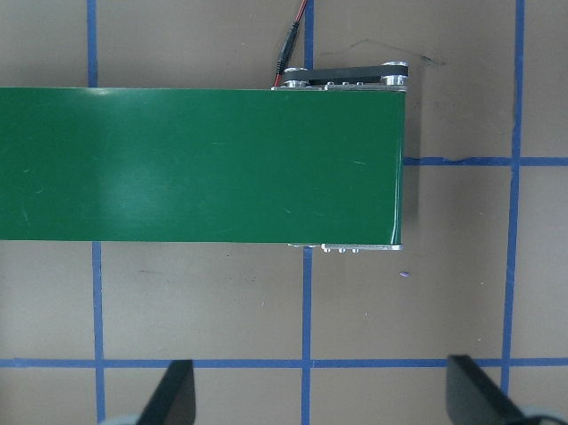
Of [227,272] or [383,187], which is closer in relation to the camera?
[383,187]

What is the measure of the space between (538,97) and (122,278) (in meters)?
0.520

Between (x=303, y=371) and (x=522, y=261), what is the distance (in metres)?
0.290

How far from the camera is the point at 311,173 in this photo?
406 millimetres

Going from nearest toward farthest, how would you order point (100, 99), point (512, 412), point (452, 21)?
1. point (512, 412)
2. point (100, 99)
3. point (452, 21)

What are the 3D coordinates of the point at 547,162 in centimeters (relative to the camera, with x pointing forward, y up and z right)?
(47.3, 5.7, 30.4)

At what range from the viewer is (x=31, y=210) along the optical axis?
15.96 inches

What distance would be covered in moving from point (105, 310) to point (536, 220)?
20.23 inches

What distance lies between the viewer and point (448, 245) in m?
0.481

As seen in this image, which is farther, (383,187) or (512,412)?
(383,187)

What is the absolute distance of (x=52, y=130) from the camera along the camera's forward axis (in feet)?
1.312

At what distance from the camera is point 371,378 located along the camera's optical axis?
49.5 cm

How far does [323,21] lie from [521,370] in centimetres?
47.2

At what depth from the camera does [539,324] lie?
49.0 cm

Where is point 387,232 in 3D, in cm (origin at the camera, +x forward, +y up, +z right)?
(40.8, -2.0, 10.3)

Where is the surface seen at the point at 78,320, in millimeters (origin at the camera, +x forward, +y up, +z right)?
(488, -128, -242)

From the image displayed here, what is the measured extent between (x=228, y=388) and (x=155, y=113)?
1.072 ft

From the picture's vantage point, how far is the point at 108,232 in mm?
408

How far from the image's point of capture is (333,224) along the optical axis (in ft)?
1.337

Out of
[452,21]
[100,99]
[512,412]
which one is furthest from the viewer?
[452,21]

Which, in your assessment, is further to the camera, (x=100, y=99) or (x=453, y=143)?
(x=453, y=143)

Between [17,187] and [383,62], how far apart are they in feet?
1.318

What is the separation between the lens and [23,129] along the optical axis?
399mm
